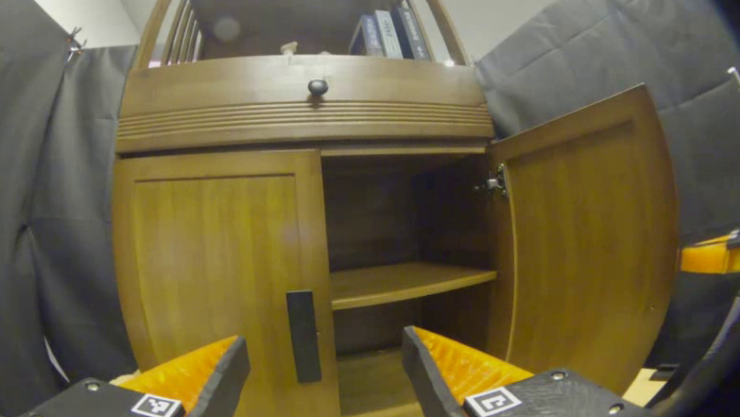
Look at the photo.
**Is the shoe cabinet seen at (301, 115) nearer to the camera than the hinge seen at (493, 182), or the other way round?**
The shoe cabinet.

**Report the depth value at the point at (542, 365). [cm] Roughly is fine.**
32 centimeters.

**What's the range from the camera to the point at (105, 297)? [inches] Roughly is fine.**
26 inches.

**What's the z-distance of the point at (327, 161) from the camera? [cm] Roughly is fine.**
42 centimeters.

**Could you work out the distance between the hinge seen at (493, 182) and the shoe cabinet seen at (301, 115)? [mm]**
308 millimeters.

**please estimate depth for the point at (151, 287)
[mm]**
298 millimeters.

